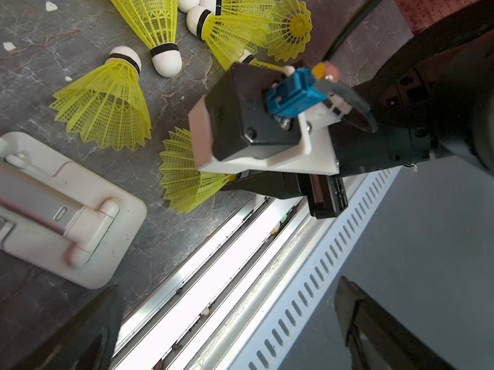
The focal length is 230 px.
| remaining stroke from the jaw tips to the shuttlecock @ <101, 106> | 125 mm |
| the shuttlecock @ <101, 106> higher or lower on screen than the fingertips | higher |
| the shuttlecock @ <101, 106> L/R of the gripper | left |
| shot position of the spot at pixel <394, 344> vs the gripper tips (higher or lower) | lower |
